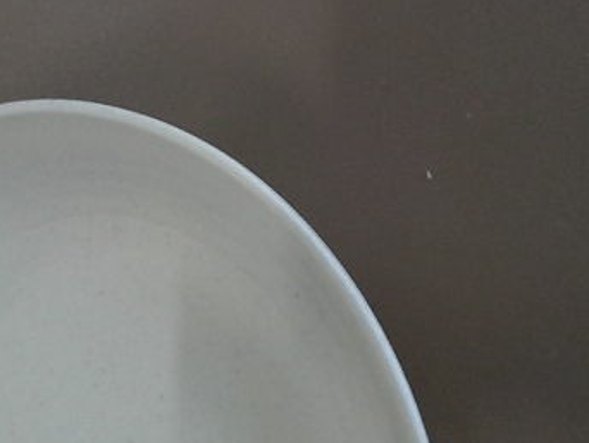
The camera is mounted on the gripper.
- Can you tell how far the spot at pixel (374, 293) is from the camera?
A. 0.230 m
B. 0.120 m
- A
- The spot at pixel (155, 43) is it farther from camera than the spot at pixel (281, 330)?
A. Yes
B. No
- A
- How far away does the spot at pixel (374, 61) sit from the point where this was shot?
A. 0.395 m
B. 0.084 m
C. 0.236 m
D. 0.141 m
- C
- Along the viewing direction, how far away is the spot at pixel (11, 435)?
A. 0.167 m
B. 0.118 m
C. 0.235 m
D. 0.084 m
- C
